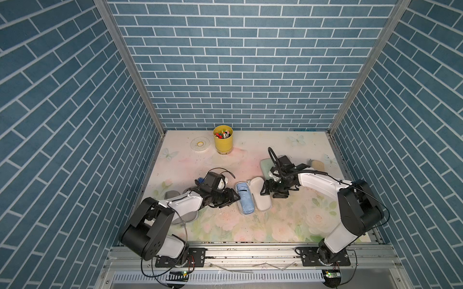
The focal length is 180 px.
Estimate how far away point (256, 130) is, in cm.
125.2
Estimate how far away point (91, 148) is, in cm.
66.7
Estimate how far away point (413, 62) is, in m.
0.686
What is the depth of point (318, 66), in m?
0.921
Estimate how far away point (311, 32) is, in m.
0.798
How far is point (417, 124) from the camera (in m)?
0.665
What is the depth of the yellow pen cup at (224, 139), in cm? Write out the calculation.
True size ≈ 10.6 cm
Opposite edges: (214, 139), (233, 139)
Size in pixels = 233 - 214 = 19 px
Distance from the camera = focal length * true size / size in pixels = 180 * 10.6 / 19 = 100.4 cm
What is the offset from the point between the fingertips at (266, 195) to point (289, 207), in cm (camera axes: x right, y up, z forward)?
11.3, -6.6, 0.9
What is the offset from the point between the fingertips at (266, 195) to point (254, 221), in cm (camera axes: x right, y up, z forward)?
-6.3, -11.7, -3.6
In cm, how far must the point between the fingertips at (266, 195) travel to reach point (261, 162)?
20.7
